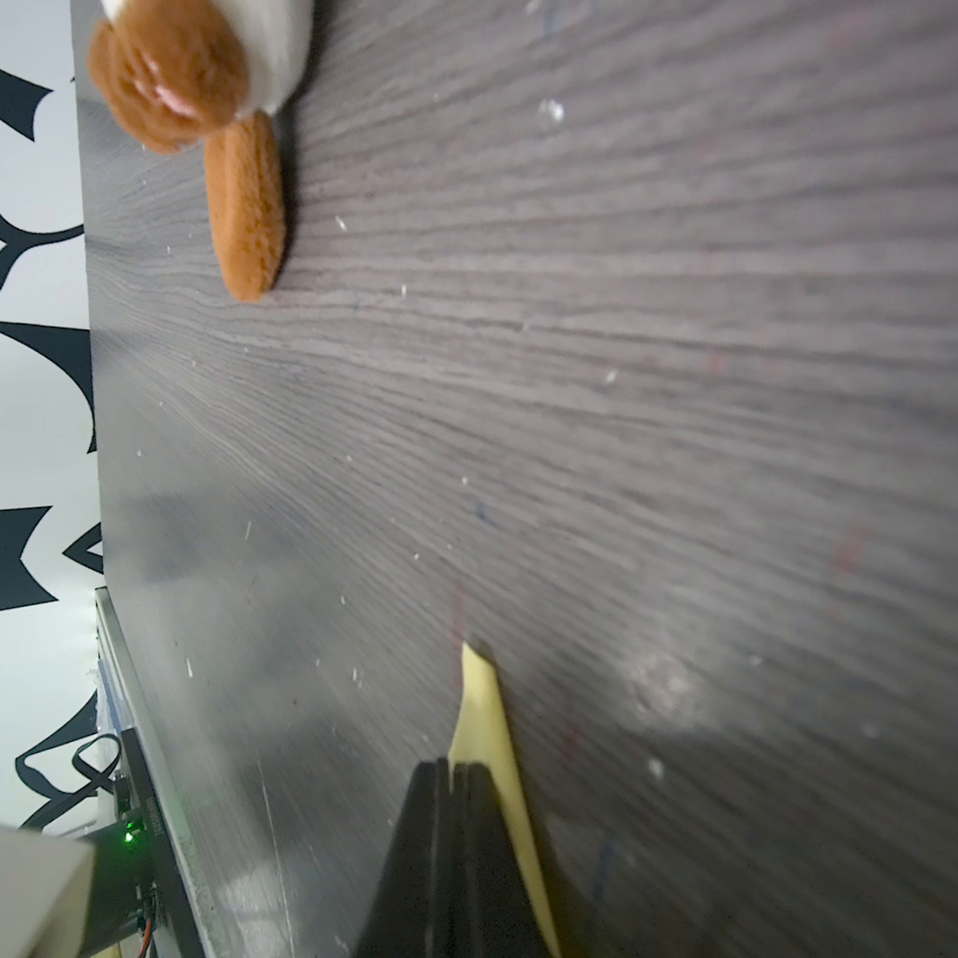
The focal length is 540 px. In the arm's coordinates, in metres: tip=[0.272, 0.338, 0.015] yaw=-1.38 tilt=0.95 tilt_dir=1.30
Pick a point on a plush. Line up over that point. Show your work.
Plush: pixel (211, 84)
Spot straight below the gripper: (482, 782)
Error right in the image ≈ -0.056 m
Error up in the image ≈ 0.126 m
Image right, in the arm's axes = (cos(yaw), sin(yaw)) = (cos(-1.38), sin(-1.38)) = (0.190, -0.982)
Image up, in the arm's axes = (-sin(yaw), cos(yaw)) = (0.982, 0.190)
Move = error right × image right + error up × image up = -0.056 × (0.190, -0.982) + 0.126 × (0.982, 0.190) = (0.113, 0.079) m
New position = tip + move = (0.272, 0.338) + (0.113, 0.079) = (0.385, 0.417) m
Length of the move = √(0.113² + 0.079²) = 0.138 m
Lined up before moving (within 0.02 m)? 0.138 ≥ 0.02, so no
